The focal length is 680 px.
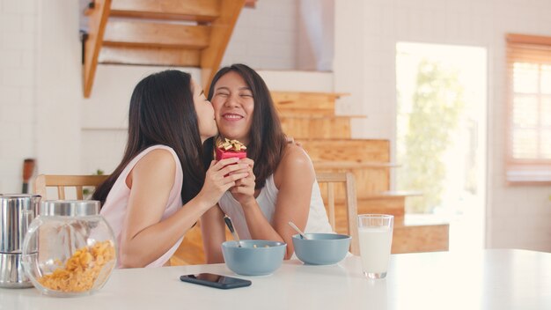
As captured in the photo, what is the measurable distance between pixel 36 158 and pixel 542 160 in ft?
14.1

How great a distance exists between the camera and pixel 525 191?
19.5 ft

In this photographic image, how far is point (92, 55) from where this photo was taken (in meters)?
4.05

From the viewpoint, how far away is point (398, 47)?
577 centimetres

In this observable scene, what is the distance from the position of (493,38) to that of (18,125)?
13.2ft

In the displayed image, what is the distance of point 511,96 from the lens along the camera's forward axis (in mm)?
5898

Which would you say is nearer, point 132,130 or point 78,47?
point 132,130

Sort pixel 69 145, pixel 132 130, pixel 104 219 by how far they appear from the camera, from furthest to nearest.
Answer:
pixel 69 145 → pixel 132 130 → pixel 104 219

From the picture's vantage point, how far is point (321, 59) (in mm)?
5633

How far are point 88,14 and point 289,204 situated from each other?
2774 mm

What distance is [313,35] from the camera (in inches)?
230

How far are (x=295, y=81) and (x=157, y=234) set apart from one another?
371 centimetres

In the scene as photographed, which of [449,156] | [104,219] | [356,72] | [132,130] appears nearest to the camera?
[104,219]

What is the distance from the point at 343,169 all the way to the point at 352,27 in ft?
4.93

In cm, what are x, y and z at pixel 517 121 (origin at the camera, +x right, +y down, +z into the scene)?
(213, -30, 594)

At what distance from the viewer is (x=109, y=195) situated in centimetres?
180

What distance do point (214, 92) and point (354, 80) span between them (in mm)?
3355

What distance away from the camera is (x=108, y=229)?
1.21 metres

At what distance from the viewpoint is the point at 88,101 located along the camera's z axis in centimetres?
446

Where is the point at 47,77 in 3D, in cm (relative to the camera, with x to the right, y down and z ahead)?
(-137, -46, 406)

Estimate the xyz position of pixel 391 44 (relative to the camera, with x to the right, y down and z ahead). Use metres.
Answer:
(0.96, -0.92, 5.61)

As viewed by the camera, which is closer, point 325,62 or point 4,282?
point 4,282

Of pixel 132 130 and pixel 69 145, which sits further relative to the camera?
pixel 69 145
